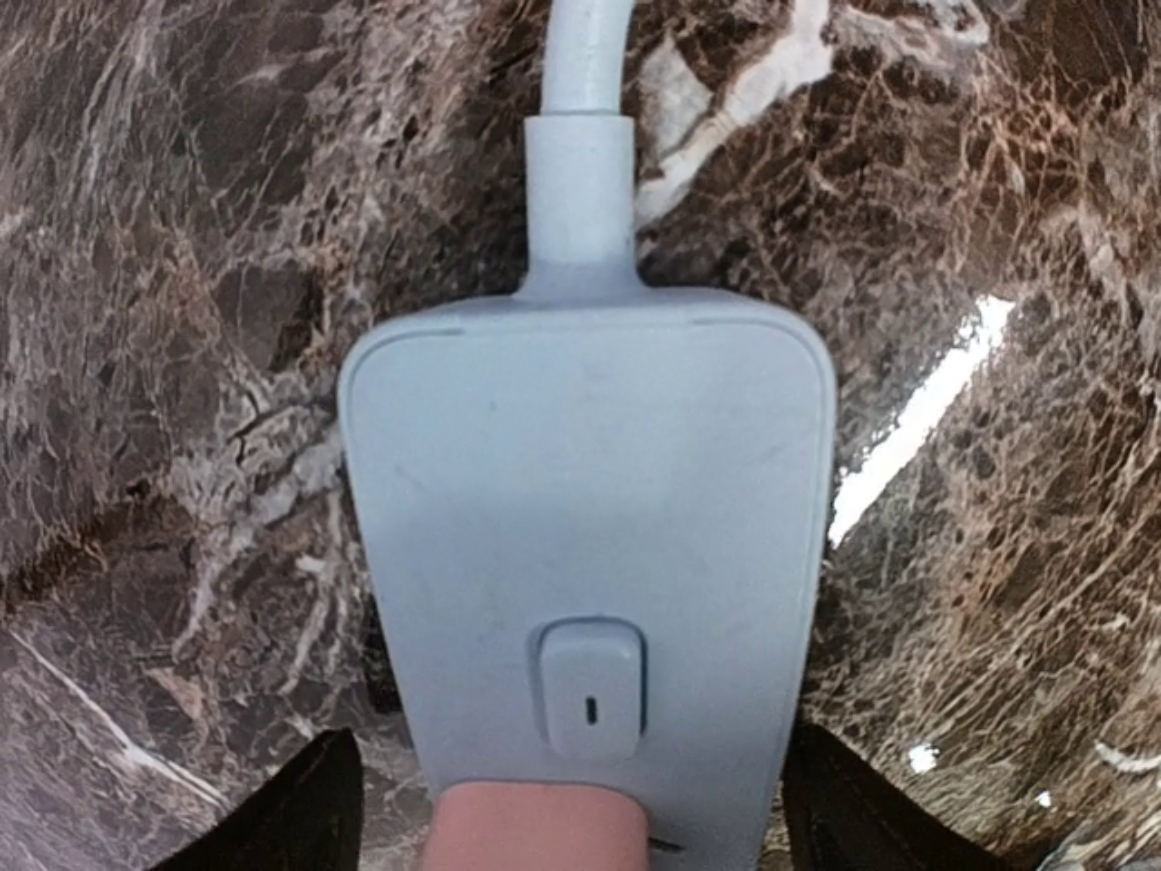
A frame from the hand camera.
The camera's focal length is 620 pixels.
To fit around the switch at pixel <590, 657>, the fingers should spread 1.0 centimeters.
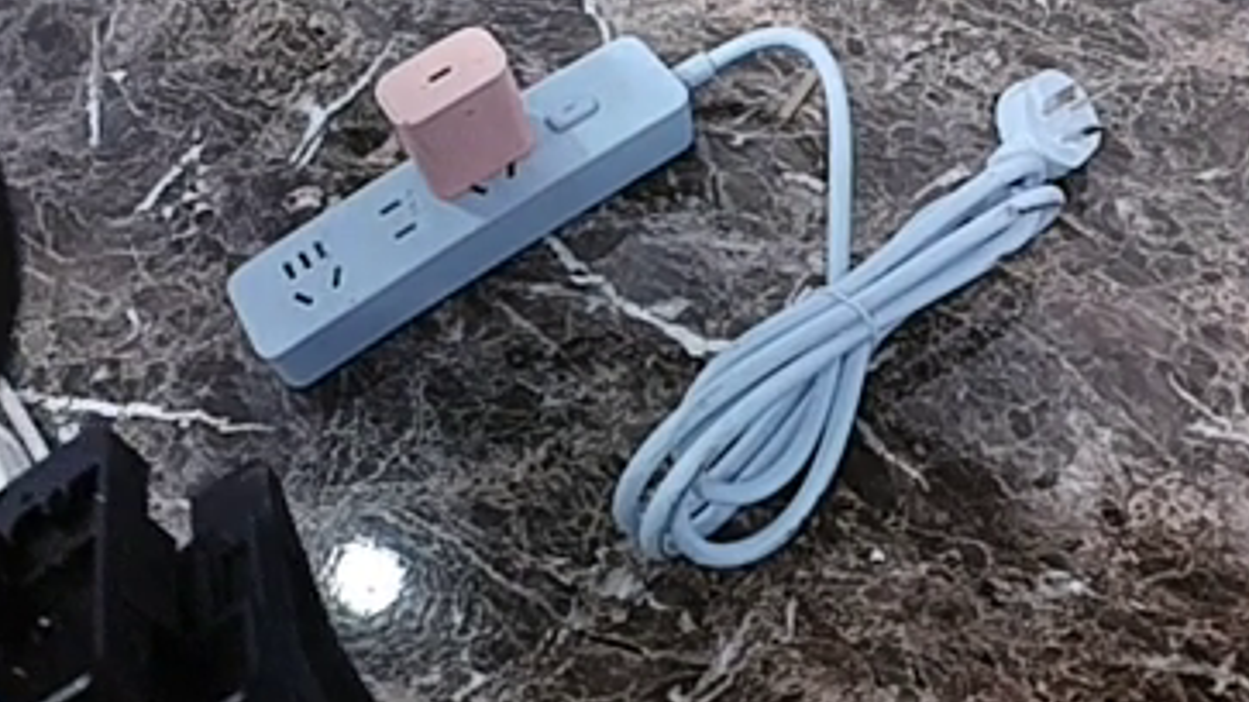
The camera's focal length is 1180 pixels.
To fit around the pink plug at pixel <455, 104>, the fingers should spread 4.0 centimeters.
